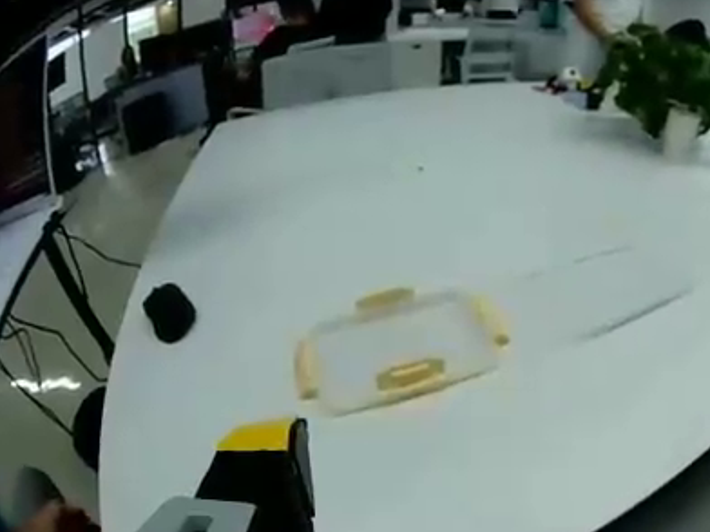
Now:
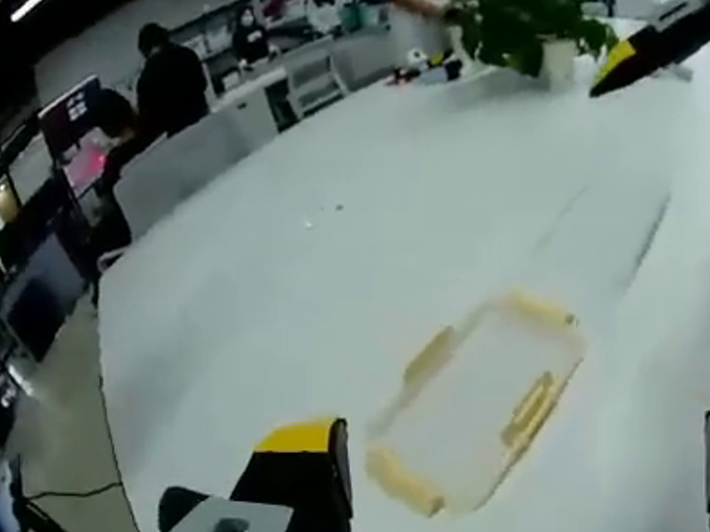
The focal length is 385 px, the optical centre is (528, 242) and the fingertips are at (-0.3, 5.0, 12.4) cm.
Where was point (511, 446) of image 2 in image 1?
[383, 390]
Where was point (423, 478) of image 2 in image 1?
[315, 373]
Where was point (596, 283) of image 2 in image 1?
[556, 326]
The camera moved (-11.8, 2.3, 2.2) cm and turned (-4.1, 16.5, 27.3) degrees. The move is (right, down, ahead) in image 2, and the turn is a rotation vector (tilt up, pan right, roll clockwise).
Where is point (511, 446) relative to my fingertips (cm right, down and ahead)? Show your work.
Match in image 1: (383, 390)
Lens distortion: significant, but it mostly cancels in the depth
Corrected for the turn = (383, 390) rotated by (4.1, -16.5, -27.3) degrees = (342, 459)
Shift in x = 342 - 511 = -169 px
Pixels from centre = 342 - 528 = -186 px
Depth = (focal length · move right - pixels from centre · move ahead) / shift = (385 · (-11.8) - (-186) · 2.2) / (-169) = (-4543 - (-409.2)) / (-169) = -4133.8 / (-169) = 24.5 cm
Right of the camera ≈ -1.2 cm
Down from the camera ≈ 14.4 cm
Offset = (right, down, depth) - fingertips = (-1.2, 14.4, 24.5) - (-0.3, 5.0, 12.4) = (-0.9, 9.4, 12.1) cm
Would the fingertips close on that exact spot? no
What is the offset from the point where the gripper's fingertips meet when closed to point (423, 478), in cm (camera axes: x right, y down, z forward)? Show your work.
Match in image 1: (315, 373)
Lens distortion: significant, but it mostly cancels in the depth
Corrected for the turn = (315, 373) rotated by (4.1, -16.5, -27.3) degrees = (256, 491)
Shift in x = 256 - 423 = -167 px
Pixels from centre = 256 - 528 = -272 px
Depth = (focal length · move right - pixels from centre · move ahead) / shift = (385 · (-11.8) - (-272) · 2.2) / (-167) = (-4543 - (-598.4)) / (-167) = -3944.6 / (-167) = 23.6 cm
Right of the camera ≈ -7.7 cm
Down from the camera ≈ 17.2 cm
Offset = (right, down, depth) - fingertips = (-7.7, 17.2, 23.6) - (-0.3, 5.0, 12.4) = (-7.4, 12.2, 11.2) cm
Would the fingertips close on that exact spot? no
